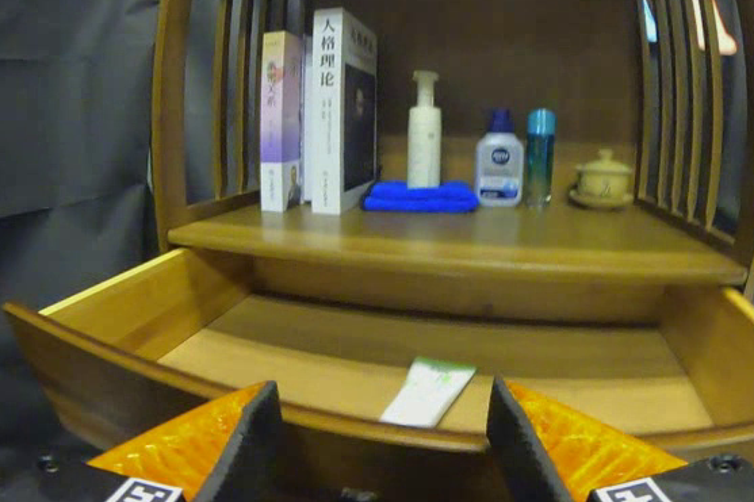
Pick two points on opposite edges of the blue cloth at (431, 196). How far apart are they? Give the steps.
True size ≈ 12.9 cm
Opposite edges: (366, 196), (475, 196)
Size in pixels = 475 − 366 = 109 px
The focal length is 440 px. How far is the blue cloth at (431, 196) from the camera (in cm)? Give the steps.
Distance = focal length × true size ÷ size in pixels = 440 × 12.9 ÷ 109 = 52.1 cm
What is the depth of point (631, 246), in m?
0.36
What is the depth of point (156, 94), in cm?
37.1
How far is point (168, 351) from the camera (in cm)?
37.2
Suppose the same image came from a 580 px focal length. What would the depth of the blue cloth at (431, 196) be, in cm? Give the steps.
Distance = focal length × true size ÷ size in pixels = 580 × 12.9 ÷ 109 = 68.6 cm
